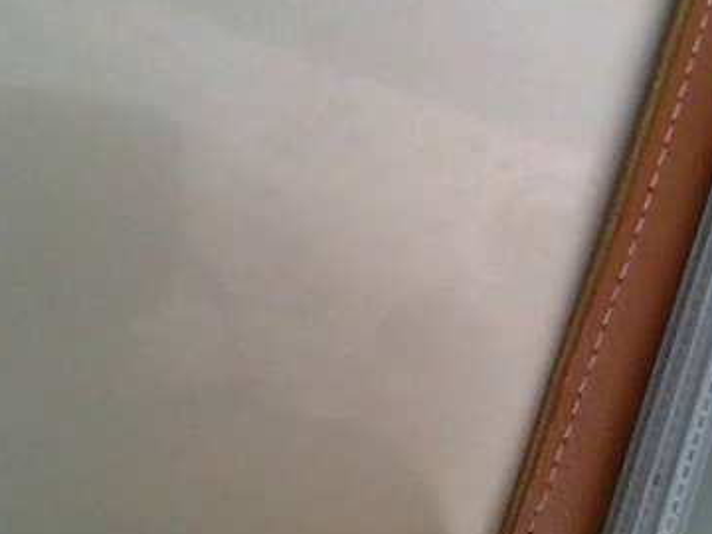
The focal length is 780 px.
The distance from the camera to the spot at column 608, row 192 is 9 centimeters.
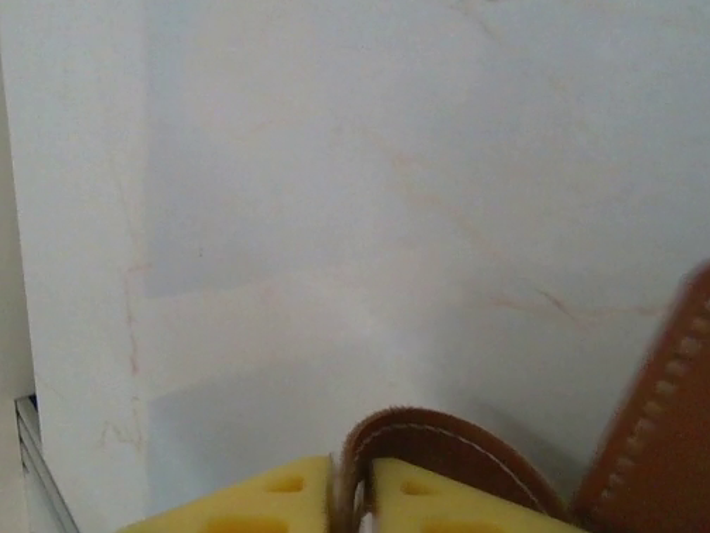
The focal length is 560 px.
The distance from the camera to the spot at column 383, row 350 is 12 centimeters.
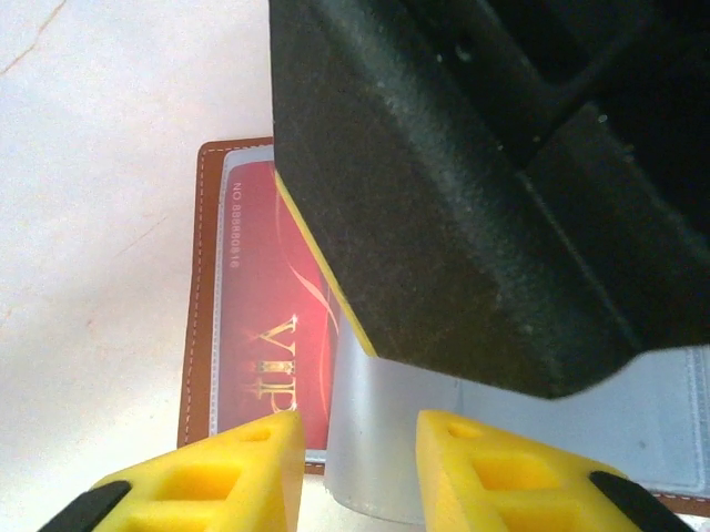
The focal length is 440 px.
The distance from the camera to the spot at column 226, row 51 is 16 centimeters.
